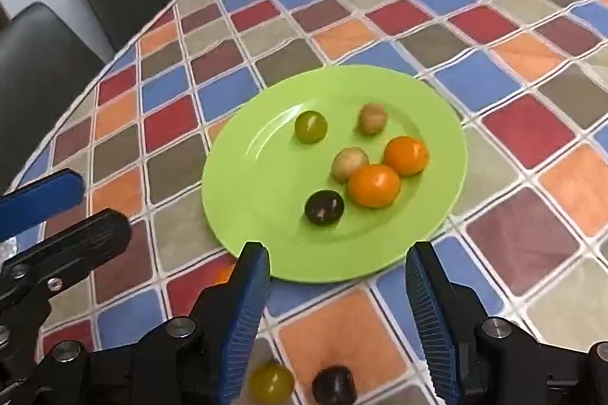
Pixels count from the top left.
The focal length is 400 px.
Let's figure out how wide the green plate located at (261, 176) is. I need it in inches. 8.6 in
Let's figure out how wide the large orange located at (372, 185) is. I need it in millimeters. 38 mm
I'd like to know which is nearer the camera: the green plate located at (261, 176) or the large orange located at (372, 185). The large orange
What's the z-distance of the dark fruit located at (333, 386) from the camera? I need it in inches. 8.0 in
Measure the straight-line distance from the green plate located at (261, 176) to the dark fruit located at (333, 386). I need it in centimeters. 19.2 cm
